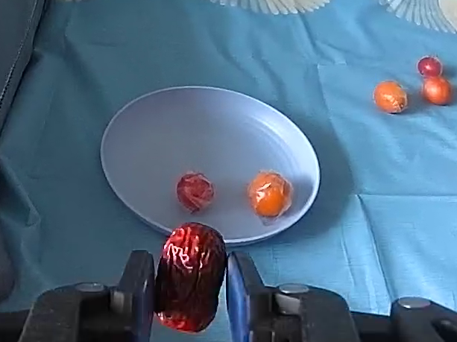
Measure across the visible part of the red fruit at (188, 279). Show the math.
Real size ≈ 2.9 cm
Opposite edges: (177, 330), (202, 224)
Size in pixels = sqrt((202 - 177)^2 + (330 - 224)^2) = 109 px
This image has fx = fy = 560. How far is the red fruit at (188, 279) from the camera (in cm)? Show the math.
Distance = focal length * real size / size in pixels = 560 * 2.9 / 109 = 14.9 cm
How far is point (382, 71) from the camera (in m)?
0.681
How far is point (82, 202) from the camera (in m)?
0.464
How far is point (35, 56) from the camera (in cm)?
62.4
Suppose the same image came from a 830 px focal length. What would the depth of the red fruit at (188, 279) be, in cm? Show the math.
Distance = focal length * real size / size in pixels = 830 * 2.9 / 109 = 22.1 cm
